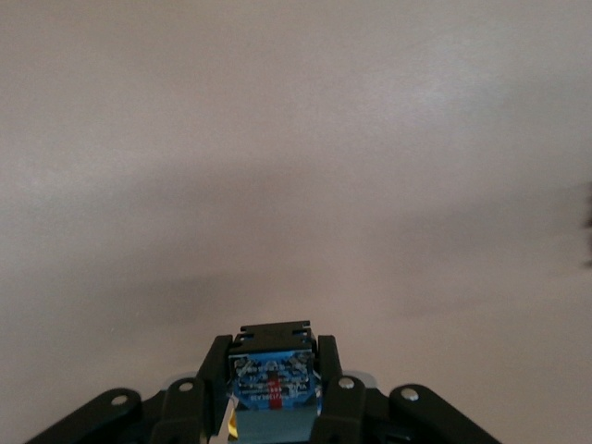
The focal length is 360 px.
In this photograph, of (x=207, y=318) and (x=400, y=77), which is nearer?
(x=400, y=77)

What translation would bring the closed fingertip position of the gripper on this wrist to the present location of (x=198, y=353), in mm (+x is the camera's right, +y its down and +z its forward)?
(-81, 60, 163)

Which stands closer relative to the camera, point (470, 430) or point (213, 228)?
point (470, 430)

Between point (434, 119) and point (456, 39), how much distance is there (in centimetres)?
6.1

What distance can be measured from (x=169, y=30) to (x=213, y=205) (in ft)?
0.451

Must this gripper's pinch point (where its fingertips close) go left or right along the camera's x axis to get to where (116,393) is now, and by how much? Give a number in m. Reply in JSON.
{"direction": "left", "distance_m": 0.045}

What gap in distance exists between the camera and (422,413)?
0.323 feet

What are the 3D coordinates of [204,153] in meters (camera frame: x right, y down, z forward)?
(-0.075, -0.057, 0.289)

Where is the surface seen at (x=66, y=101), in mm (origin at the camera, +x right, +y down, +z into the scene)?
(-183, -96, 279)

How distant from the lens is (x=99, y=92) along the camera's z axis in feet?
0.911

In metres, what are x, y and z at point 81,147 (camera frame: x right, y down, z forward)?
(-0.175, -0.061, 0.286)

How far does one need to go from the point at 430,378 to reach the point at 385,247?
138 mm

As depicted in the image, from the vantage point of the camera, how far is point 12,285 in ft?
1.018

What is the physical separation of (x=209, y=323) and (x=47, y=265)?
14.8 cm

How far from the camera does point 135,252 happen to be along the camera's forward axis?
0.306 m

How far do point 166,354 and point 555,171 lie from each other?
373 millimetres

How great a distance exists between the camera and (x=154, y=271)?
1.015 feet

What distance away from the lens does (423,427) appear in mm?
94

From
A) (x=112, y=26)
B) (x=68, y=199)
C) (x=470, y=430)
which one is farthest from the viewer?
(x=68, y=199)

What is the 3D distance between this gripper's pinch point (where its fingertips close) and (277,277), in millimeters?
149

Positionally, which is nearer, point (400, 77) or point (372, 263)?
point (400, 77)

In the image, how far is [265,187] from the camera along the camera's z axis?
0.296 meters

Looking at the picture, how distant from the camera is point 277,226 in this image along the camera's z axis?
30.3 cm

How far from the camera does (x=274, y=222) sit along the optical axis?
0.991 feet

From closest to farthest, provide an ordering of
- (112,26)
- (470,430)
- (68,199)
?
1. (470,430)
2. (112,26)
3. (68,199)

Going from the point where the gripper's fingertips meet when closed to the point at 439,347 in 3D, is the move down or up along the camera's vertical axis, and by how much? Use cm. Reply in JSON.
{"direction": "down", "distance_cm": 5.4}

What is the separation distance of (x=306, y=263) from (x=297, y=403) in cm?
17.5
